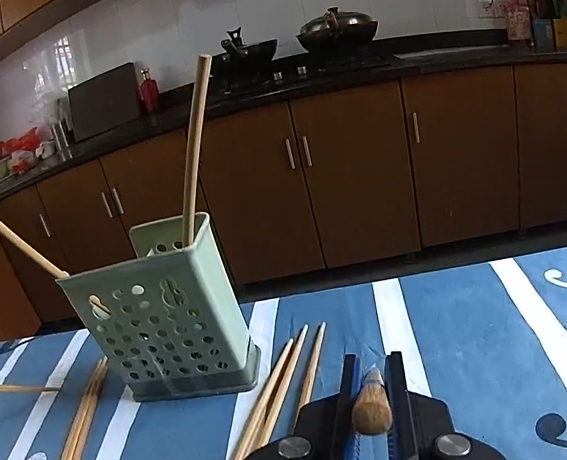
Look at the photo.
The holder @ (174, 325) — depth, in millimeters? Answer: 312 millimeters
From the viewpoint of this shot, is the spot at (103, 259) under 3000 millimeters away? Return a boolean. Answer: True
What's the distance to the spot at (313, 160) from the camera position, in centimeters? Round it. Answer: 144 centimeters
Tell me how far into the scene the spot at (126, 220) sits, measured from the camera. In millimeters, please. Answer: 1595 millimeters
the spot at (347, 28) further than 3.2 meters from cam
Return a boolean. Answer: False
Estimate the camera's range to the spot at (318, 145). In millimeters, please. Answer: 1413 millimeters
